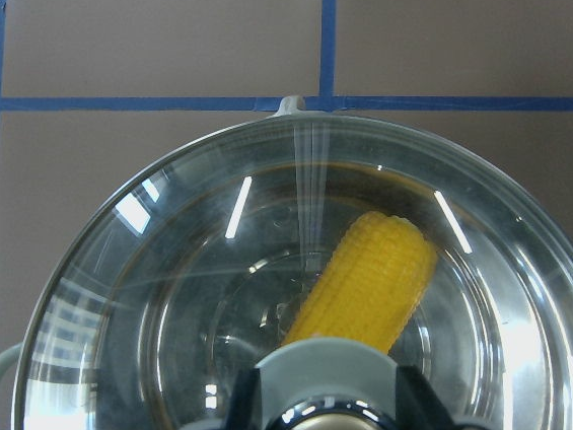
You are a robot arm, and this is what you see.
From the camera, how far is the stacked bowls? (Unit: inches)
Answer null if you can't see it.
null
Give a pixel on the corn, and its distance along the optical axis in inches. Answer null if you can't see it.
(371, 282), 9 inches
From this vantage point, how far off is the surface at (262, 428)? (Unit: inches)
5
